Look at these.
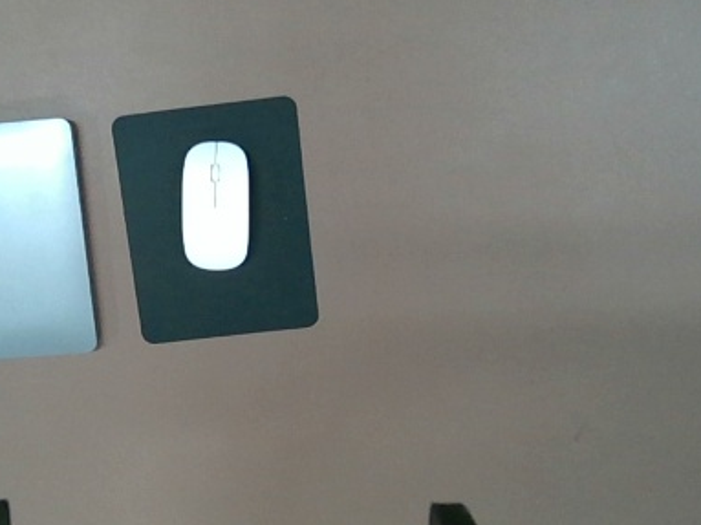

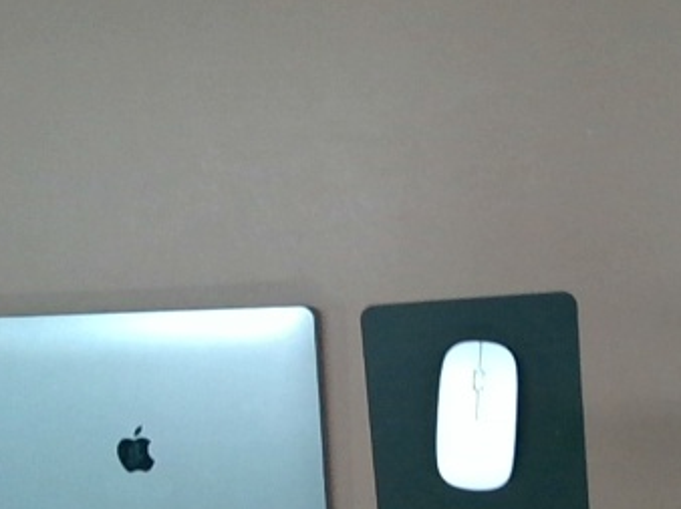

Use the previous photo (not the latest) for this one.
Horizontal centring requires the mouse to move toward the right.
